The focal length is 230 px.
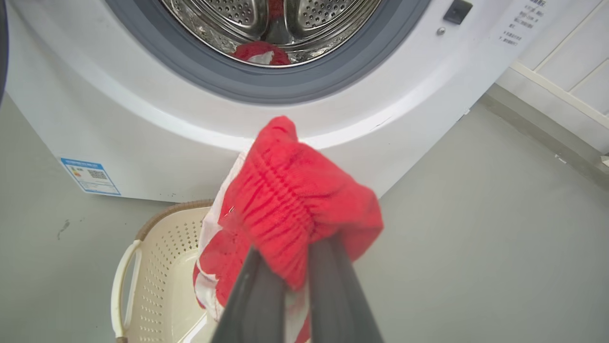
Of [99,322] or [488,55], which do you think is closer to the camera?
[488,55]

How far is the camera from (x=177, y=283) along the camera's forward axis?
1.409 feet

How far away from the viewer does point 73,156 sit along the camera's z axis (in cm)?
37.6

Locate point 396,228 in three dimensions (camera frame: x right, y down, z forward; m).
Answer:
(0.257, 0.174, 0.640)

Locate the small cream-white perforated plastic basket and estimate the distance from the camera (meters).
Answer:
(162, 257), 0.398 meters

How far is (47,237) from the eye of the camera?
1.389 ft

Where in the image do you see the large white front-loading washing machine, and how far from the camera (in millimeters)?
[143, 118], 319 millimeters

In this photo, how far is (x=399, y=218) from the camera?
26.05 inches

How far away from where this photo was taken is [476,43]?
0.831 feet

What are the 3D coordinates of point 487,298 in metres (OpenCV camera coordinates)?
(0.470, 0.340, 0.574)

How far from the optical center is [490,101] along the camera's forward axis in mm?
1331

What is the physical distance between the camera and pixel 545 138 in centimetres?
125.8

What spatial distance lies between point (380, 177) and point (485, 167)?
766 millimetres

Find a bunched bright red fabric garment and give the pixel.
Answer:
[295,204]

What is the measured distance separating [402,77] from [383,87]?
0.026m

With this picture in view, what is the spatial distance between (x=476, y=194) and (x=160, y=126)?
3.146 ft

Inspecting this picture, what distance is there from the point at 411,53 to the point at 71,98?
17.02 inches

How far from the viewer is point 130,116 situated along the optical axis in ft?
1.033

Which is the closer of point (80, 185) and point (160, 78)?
point (160, 78)
